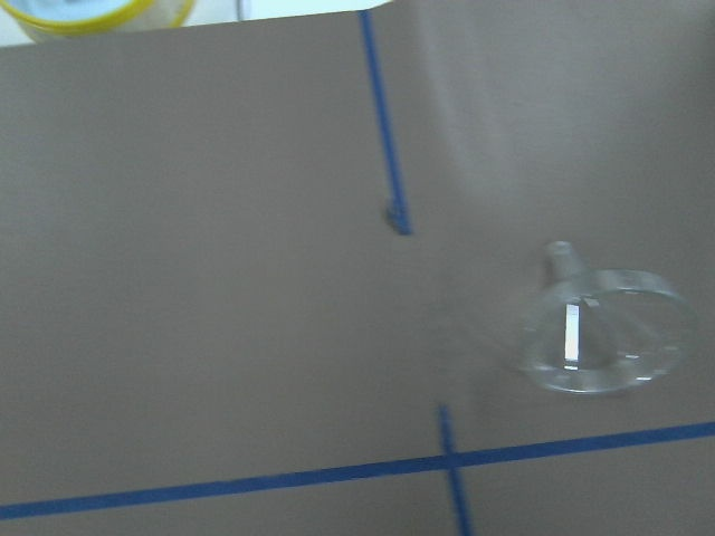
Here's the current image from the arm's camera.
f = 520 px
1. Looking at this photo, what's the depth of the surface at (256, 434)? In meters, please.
about 0.386 m
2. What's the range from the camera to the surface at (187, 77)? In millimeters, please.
about 463 mm
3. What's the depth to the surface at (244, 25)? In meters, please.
about 0.478 m
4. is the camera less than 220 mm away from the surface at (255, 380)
nope
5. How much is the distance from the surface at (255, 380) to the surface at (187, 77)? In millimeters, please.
about 275 mm
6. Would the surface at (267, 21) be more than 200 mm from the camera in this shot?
yep
